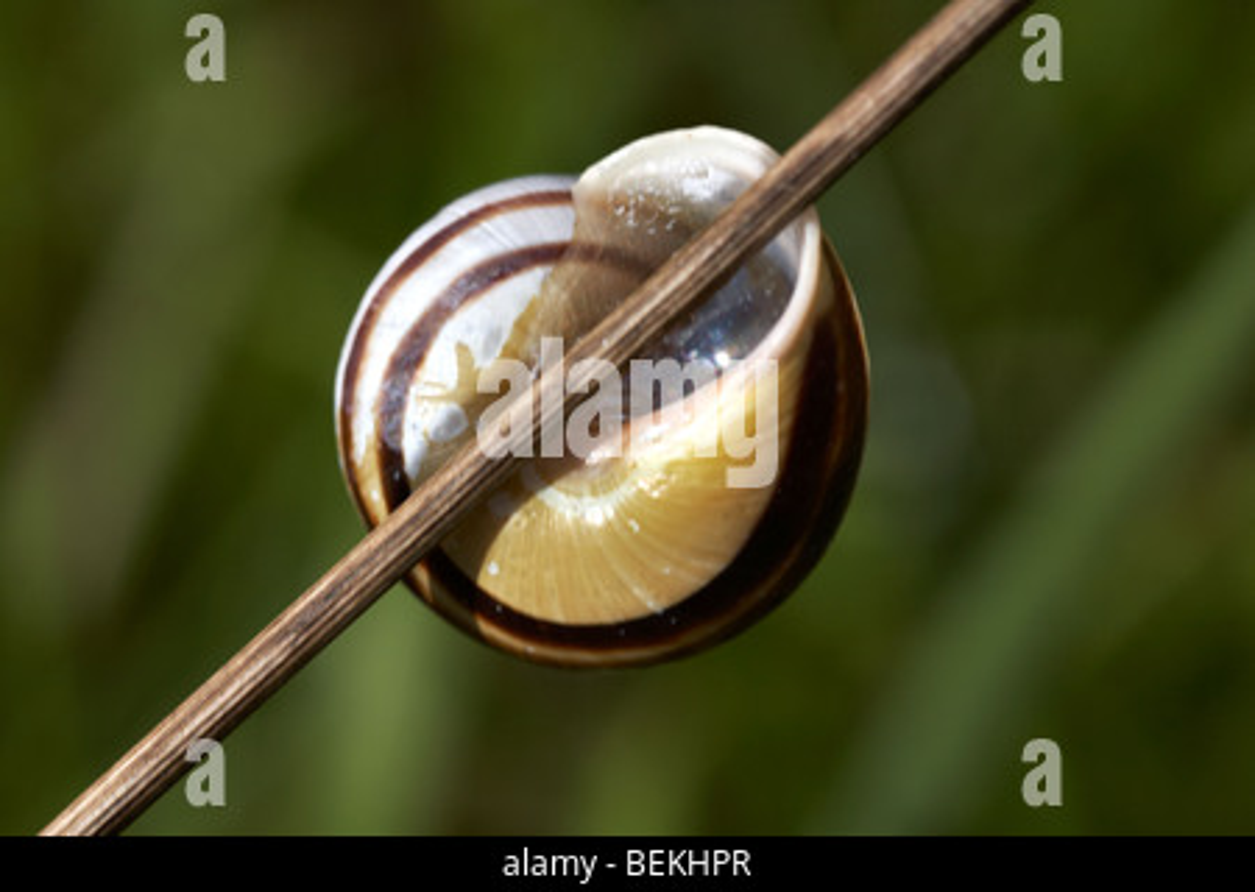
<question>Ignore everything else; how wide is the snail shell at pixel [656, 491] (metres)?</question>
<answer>I'd estimate 0.020 metres.</answer>
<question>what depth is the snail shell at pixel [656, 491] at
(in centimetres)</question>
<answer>Around 9.6 centimetres.</answer>
